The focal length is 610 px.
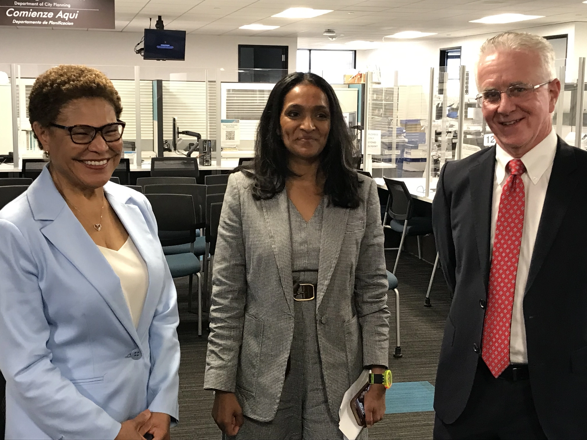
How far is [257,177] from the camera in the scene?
1677 mm

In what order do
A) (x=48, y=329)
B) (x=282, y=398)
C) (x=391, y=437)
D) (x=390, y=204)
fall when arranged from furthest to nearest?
(x=390, y=204) → (x=391, y=437) → (x=282, y=398) → (x=48, y=329)

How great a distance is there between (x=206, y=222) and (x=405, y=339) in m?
1.68

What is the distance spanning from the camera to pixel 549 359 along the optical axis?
1.39 metres

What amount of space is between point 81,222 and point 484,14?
11166 mm

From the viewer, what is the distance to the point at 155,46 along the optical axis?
1149 centimetres

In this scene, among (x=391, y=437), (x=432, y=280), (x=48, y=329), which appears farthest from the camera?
(x=432, y=280)

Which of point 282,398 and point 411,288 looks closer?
point 282,398

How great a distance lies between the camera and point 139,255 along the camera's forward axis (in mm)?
1475

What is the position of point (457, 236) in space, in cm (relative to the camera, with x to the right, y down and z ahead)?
(41, 4, 155)

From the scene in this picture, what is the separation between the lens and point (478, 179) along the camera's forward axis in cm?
151

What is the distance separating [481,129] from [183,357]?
3.25 metres

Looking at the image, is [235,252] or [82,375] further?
[235,252]

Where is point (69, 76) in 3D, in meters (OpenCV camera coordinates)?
(-0.49, -0.31, 1.34)

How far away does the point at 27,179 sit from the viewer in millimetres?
5359

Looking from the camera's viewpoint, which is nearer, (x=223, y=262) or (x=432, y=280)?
(x=223, y=262)

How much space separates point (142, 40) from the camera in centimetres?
1337

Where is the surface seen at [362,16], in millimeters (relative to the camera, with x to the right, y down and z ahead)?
(1296, -3837, 11594)

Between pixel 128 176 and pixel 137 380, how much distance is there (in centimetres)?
610

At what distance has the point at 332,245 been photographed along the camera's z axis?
1.60 meters

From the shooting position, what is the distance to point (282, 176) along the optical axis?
168 cm

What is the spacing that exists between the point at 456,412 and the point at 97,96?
112 cm

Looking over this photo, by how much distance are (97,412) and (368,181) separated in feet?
3.03
